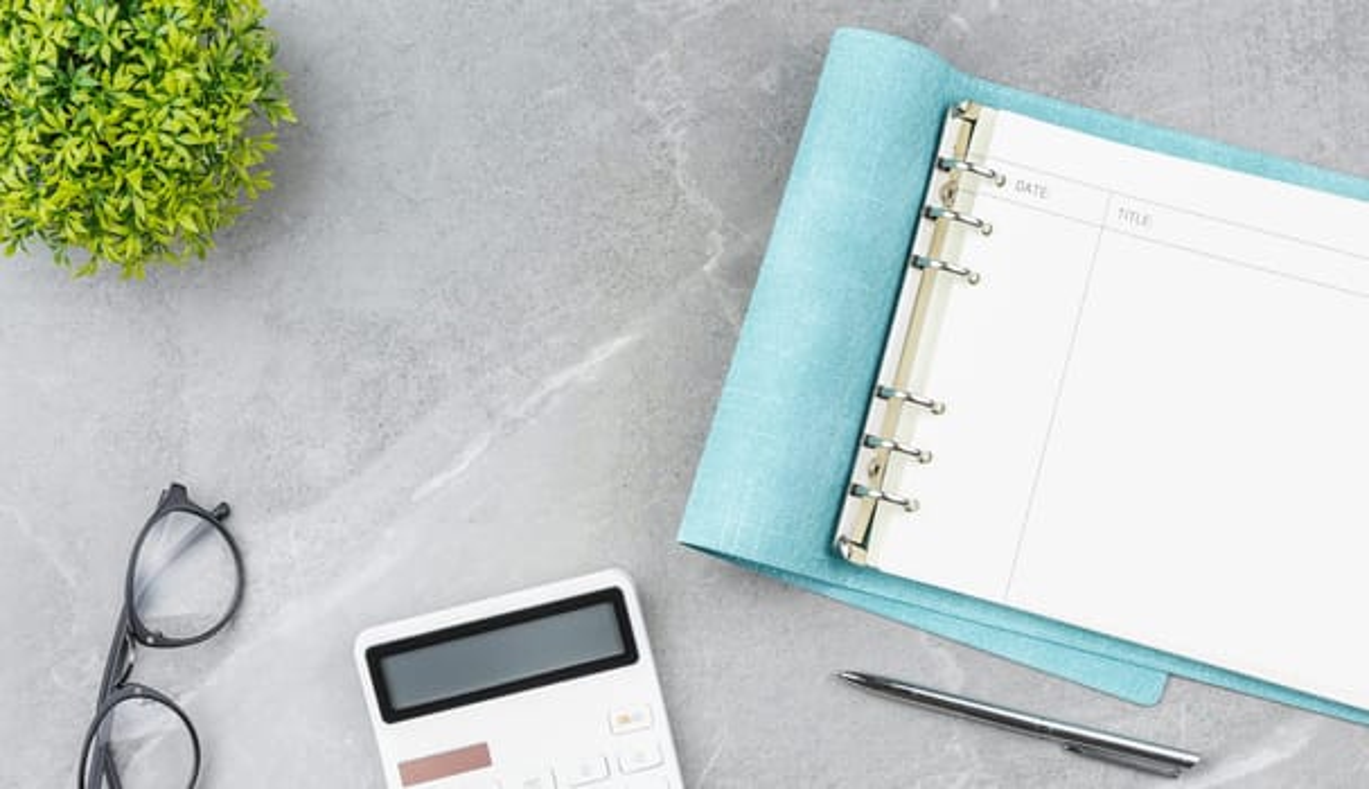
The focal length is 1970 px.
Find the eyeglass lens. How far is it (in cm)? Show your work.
Location: (183, 575)
Endpoints: (179, 636), (188, 512)
Apparent span = √((188 − 179)² + (636 − 512)²) = 124 px
Actual span ≈ 4.8 cm
Depth = focal length × actual span / apparent span = 1970 × 4.8 / 124 = 76.3 cm
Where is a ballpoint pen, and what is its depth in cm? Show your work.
Location: (1036, 727)
Endpoints: (842, 672), (1189, 767)
Apparent span = √((1189 − 842)² + (767 − 672)²) = 360 px
Actual span ≈ 13.4 cm
Depth = focal length × actual span / apparent span = 1970 × 13.4 / 360 = 73.3 cm
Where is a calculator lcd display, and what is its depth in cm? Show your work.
Location: (501, 654)
Endpoints: (375, 684), (628, 625)
Apparent span = √((628 − 375)² + (684 − 625)²) = 260 px
Actual span ≈ 9.7 cm
Depth = focal length × actual span / apparent span = 1970 × 9.7 / 260 = 73.5 cm
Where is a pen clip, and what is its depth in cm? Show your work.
Location: (1133, 760)
Endpoints: (1063, 747), (1196, 763)
Apparent span = √((1196 − 1063)² + (763 − 747)²) = 134 px
Actual span ≈ 5.0 cm
Depth = focal length × actual span / apparent span = 1970 × 5.0 / 134 = 73.5 cm
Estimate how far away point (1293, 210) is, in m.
0.73
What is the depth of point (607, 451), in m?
0.75
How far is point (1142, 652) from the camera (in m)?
0.73
